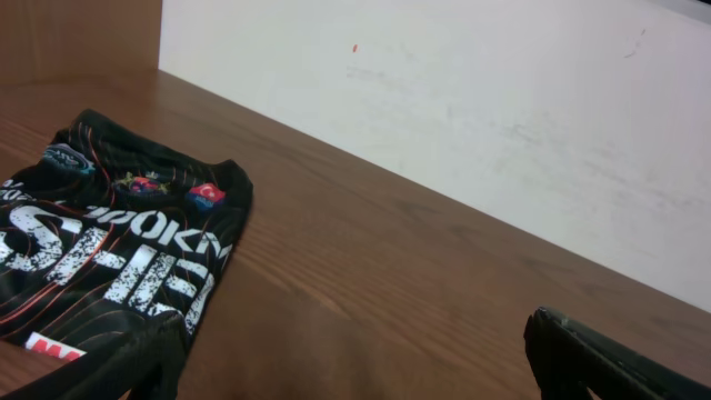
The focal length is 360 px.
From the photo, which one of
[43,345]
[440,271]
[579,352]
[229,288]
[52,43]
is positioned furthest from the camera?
[52,43]

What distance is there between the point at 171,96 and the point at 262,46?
0.574 ft

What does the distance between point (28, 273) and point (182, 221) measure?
11.2 centimetres

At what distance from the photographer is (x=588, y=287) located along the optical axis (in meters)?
0.517

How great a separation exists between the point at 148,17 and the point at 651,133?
82.3 centimetres

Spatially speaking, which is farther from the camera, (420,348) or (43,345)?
(420,348)

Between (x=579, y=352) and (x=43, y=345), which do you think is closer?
(x=579, y=352)

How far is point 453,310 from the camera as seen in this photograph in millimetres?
380

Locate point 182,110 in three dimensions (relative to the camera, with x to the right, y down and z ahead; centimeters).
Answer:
(-27.8, -14.4, 57.2)

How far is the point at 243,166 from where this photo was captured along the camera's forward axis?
0.487 m

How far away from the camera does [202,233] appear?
0.316 m

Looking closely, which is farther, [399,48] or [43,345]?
[399,48]

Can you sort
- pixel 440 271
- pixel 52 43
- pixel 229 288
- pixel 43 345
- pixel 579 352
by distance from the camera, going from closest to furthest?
pixel 579 352
pixel 43 345
pixel 229 288
pixel 440 271
pixel 52 43

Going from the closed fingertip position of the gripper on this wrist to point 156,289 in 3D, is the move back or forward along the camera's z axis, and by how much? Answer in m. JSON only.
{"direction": "forward", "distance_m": 0.152}

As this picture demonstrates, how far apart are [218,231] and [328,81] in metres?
0.357

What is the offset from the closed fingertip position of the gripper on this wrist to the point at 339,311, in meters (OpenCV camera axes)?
(-0.015, 0.067, 0.233)

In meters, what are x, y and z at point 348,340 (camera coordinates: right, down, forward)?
(-0.008, 0.118, 0.305)

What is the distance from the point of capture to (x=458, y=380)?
1.006 feet

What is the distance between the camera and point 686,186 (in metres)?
0.518

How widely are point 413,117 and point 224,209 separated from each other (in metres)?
0.344

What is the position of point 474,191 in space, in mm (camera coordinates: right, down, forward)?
(196, -15, 601)

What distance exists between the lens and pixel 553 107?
52.0 cm

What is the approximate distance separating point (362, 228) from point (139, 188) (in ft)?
0.809

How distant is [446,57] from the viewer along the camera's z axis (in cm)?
53.1

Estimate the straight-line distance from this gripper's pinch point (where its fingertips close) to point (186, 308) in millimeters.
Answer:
204

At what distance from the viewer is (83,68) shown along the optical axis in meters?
0.563

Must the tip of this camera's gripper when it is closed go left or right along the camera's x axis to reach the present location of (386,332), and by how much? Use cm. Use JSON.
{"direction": "right", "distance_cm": 2.7}
